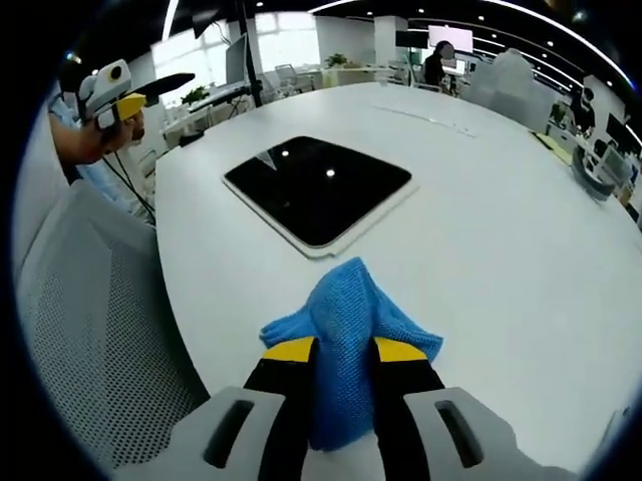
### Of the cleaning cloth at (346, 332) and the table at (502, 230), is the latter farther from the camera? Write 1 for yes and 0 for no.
1

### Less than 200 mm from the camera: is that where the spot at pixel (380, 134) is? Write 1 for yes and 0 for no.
0

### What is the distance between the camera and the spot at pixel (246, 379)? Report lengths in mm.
113 mm

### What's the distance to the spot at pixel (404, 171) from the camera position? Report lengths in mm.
237 mm

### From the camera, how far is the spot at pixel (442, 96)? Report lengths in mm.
684 mm

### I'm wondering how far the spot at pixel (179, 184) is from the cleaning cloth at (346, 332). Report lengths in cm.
39.4 cm

